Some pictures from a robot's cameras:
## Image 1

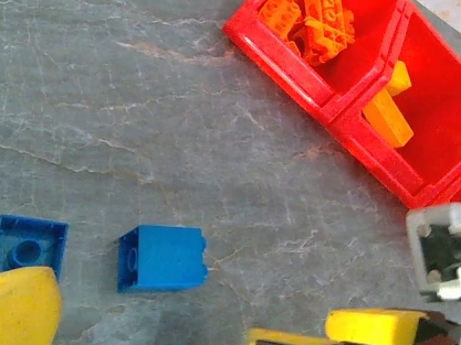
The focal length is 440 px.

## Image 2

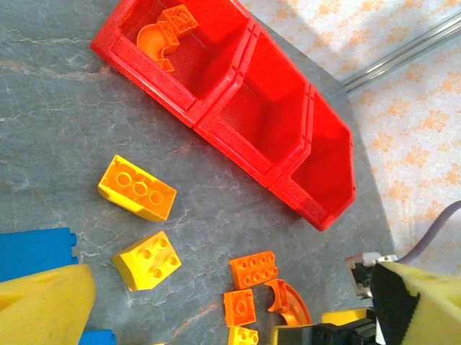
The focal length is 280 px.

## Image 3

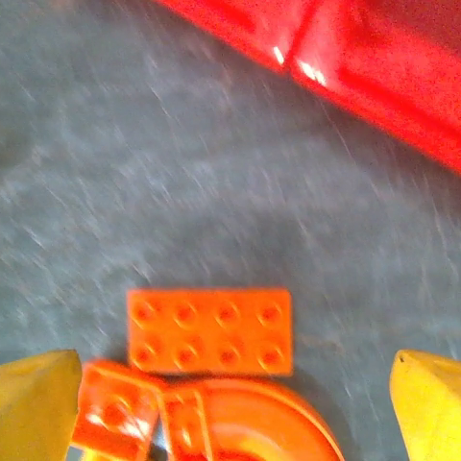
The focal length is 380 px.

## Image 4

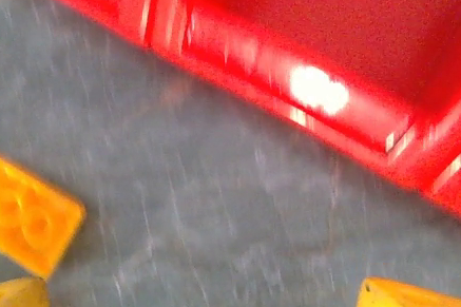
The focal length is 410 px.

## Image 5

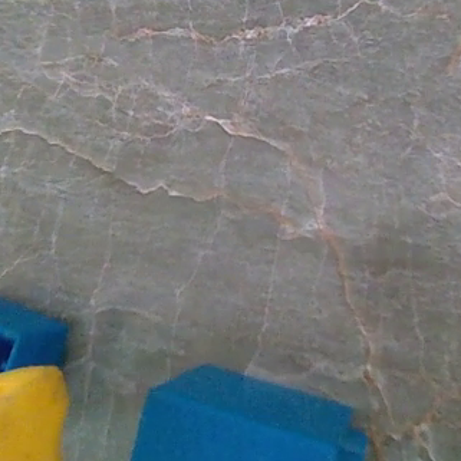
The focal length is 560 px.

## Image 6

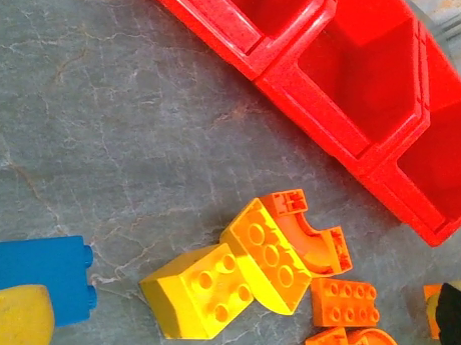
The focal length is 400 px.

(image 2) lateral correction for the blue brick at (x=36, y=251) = Left.
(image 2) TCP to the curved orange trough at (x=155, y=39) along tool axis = 287 millimetres.
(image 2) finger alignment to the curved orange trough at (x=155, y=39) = Left: 88 millimetres / up: 69 millimetres.
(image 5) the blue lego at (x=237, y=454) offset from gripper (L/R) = Left: 12 millimetres.
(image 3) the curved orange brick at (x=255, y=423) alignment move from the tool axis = Right: 7 millimetres / down: 53 millimetres.
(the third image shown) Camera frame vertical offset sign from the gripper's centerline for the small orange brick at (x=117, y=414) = Down.
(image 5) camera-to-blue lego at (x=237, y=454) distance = 103 millimetres.
